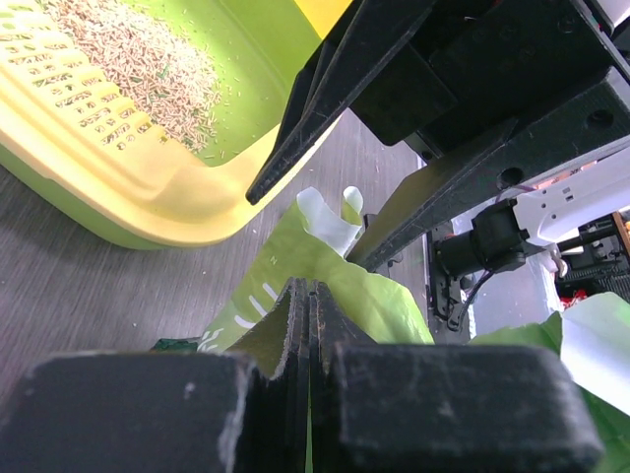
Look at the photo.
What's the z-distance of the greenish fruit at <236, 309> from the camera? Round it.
No greenish fruit in this image
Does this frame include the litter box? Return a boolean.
True
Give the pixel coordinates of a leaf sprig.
Can't see any leaf sprig
